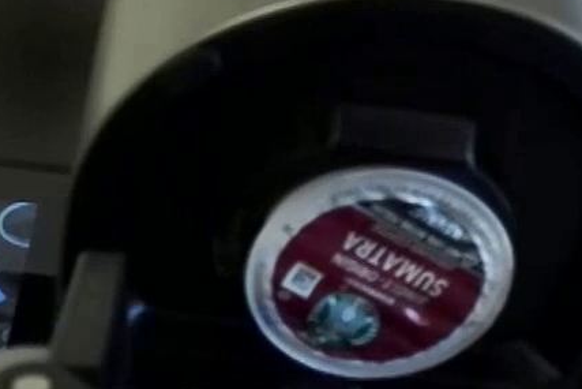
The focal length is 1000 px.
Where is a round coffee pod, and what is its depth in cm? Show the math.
Pixel: (379, 275)
Opposite edges: (244, 272), (513, 272)
Span in pixels = 513 - 244 = 269 px
Actual span ≈ 5.1 cm
Depth = focal length × actual span / span in pixels = 1000 × 5.1 / 269 = 19.0 cm
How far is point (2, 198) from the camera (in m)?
0.287
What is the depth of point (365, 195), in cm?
17.8
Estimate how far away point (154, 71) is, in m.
0.170
